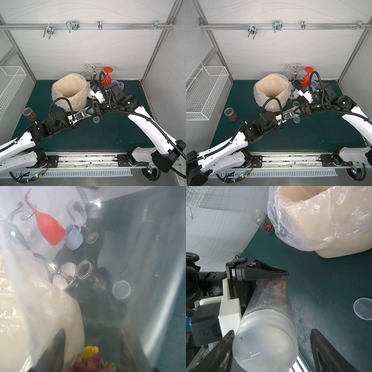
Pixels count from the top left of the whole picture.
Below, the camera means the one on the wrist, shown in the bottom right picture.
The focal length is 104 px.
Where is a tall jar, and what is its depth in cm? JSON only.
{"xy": [269, 301], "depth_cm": 10.3}
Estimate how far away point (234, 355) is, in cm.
8.4
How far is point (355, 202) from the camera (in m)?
0.146
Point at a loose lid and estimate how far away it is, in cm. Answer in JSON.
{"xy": [367, 308], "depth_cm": 29.0}
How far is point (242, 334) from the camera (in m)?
0.079
